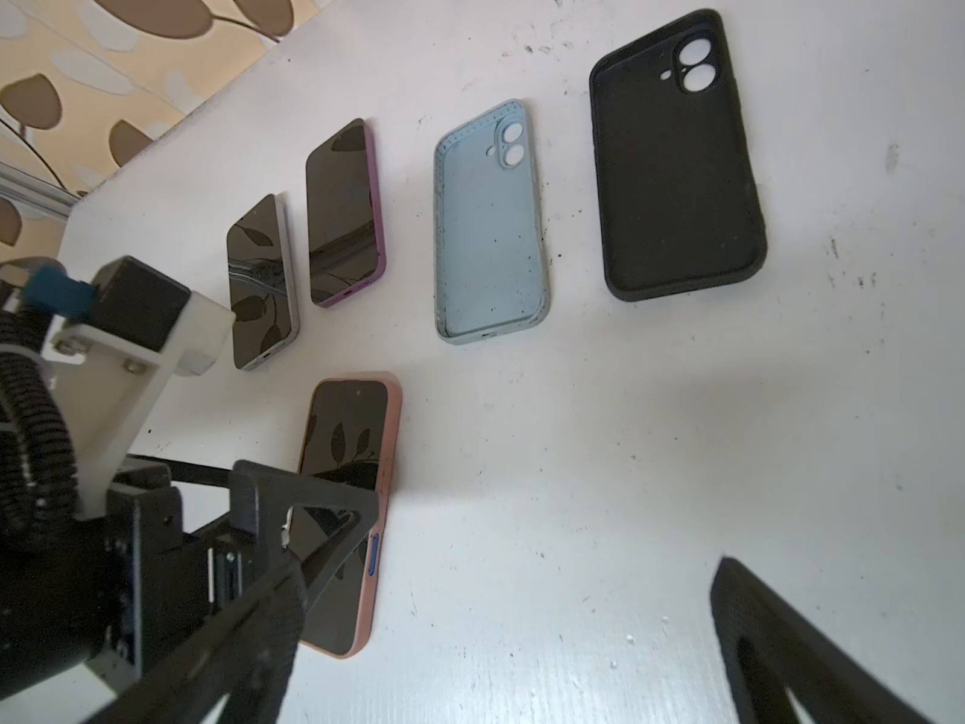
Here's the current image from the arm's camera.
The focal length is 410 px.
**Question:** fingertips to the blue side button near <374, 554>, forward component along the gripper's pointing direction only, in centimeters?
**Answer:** About 10.3 centimeters

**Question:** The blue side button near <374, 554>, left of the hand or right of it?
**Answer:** Left

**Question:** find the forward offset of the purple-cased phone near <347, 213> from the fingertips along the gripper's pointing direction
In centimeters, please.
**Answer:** About 27.6 centimeters

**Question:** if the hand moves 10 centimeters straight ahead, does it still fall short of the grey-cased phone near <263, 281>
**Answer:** Yes

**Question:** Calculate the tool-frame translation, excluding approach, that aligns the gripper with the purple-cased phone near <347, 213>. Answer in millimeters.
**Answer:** 124 millimeters to the left; 35 millimeters up

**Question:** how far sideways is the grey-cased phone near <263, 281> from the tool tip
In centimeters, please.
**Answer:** 20.9 centimeters to the left

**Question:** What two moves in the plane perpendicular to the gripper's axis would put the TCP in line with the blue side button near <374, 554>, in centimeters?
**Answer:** 7.7 centimeters to the left; 12.1 centimeters down

